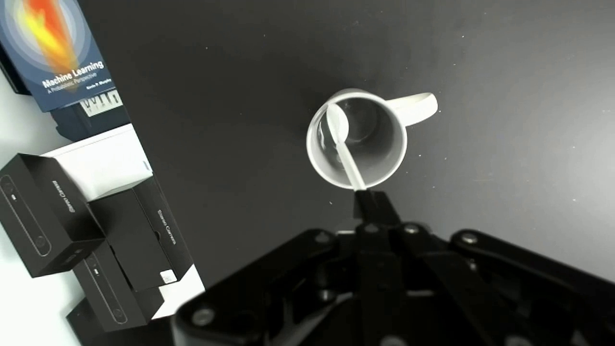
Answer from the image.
Is the mug near (x=377, y=140) more in the foreground than the blue book near (x=63, y=53)? Return a boolean.
True
Which one's nearer, the spot at pixel (x=189, y=268) or the spot at pixel (x=139, y=66)?
The spot at pixel (x=139, y=66).
i need the depth for the spot at pixel (x=158, y=309)
30.0 inches.
Report the depth value at the spot at pixel (x=196, y=214).
19.0 inches.
am i right that the spot at pixel (x=72, y=199) is further from camera than the spot at pixel (x=522, y=113)
Return a boolean.
True
